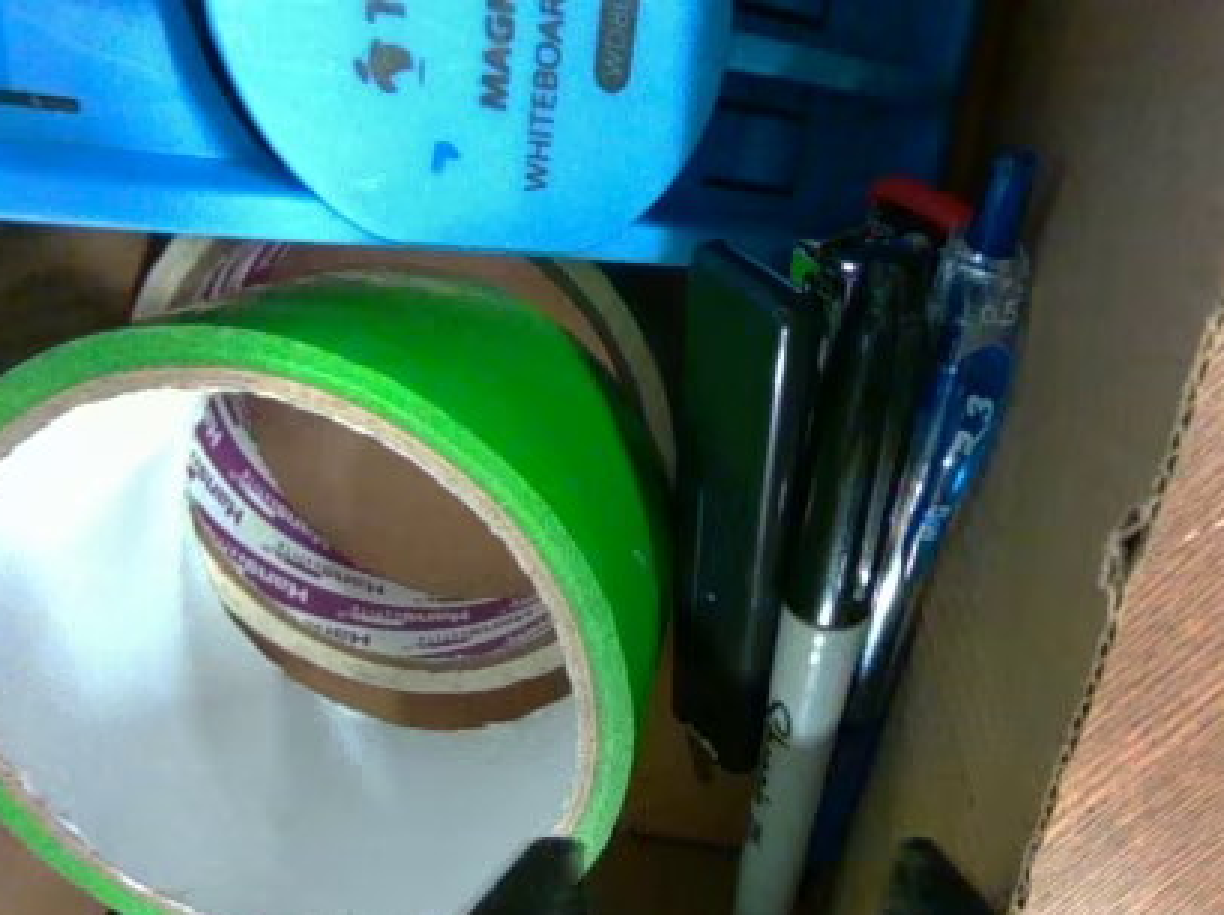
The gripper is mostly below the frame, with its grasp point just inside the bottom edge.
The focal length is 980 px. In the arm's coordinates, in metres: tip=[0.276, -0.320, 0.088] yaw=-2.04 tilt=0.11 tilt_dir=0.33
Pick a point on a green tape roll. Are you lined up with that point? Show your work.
Green tape roll: at (43, 617)
Going straight down, the gripper lands at: (766, 657)
Gap right in the image ≈ -0.099 m
Gap up in the image ≈ 0.007 m
Image right, in the arm's axes = (cos(yaw), sin(yaw)) = (cos(-2.04), sin(-2.04)) = (-0.452, -0.892)
Image up, in the arm's axes = (-sin(yaw), cos(yaw)) = (0.892, -0.452)
Move = gap right · image right + gap up · image up = -0.099 · (-0.452, -0.892) + 0.007 · (0.892, -0.452) = (0.051, 0.085) m
Goal = tip + move = (0.276, -0.320) + (0.051, 0.085) = (0.327, -0.235) m
Length of the move = √(0.051² + 0.085²) = 0.099 m
Lined up (within 0.02 m)? 0.099 ≥ 0.02, so no
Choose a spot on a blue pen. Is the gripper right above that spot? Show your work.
Blue pen: at (980, 288)
Going straight down, the gripper lands at: (766, 657)
Gap right in the image ≈ 0.023 m
Gap up in the image ≈ 0.053 m
Image right, in the arm's axes = (cos(yaw), sin(yaw)) = (cos(-2.04), sin(-2.04)) = (-0.452, -0.892)
Image up, in the arm's axes = (-sin(yaw), cos(yaw)) = (0.892, -0.452)
Move = gap right · image right + gap up · image up = 0.023 · (-0.452, -0.892) + 0.053 · (0.892, -0.452) = (0.037, -0.044) m
Goal = tip + move = (0.276, -0.320) + (0.037, -0.044) = (0.313, -0.364) m
Length of the move = √(0.037² + (-0.044)²) = 0.057 m
Lined up (within 0.02 m)? 0.057 ≥ 0.02, so no
